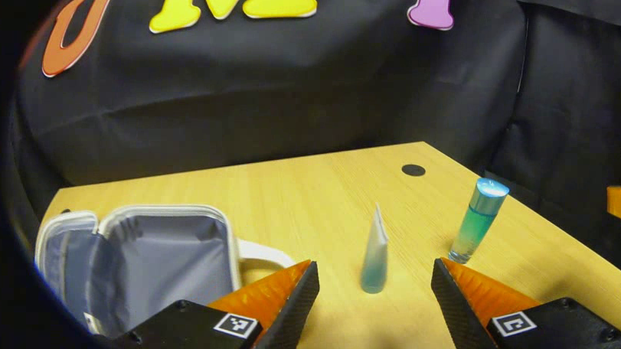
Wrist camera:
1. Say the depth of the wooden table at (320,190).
Roughly 446 mm.
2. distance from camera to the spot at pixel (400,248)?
309 mm from the camera.
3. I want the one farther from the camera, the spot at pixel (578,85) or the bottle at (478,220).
The spot at pixel (578,85) is further away.
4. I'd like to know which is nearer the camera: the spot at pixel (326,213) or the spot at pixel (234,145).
Going with the spot at pixel (326,213).
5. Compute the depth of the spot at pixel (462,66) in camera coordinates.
I'd say 491 mm.
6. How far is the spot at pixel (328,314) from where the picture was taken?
Approximately 229 mm.
